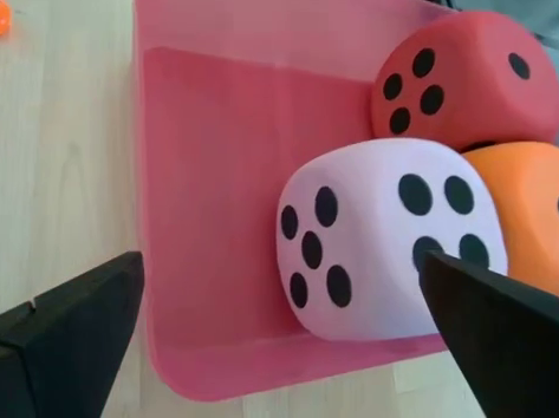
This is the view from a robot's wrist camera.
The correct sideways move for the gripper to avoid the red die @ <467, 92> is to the left.
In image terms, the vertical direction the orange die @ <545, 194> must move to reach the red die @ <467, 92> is up.
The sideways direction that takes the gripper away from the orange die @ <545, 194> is left.
